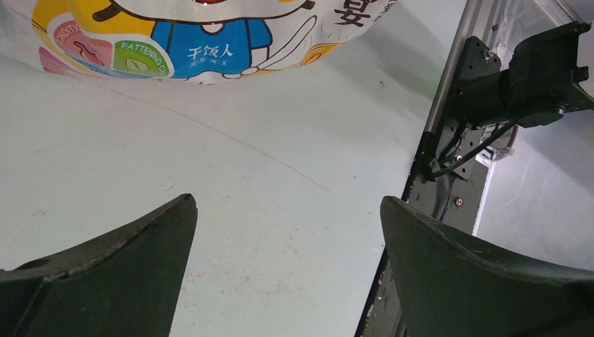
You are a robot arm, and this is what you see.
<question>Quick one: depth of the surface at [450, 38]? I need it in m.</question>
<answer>approx. 0.457 meters</answer>
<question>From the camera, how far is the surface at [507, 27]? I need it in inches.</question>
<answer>approx. 20.0 inches</answer>
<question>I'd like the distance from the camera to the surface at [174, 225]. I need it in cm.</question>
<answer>approx. 12.2 centimeters</answer>
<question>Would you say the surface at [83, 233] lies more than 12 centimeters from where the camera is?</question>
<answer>yes</answer>
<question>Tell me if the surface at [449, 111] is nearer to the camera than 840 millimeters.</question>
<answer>yes</answer>
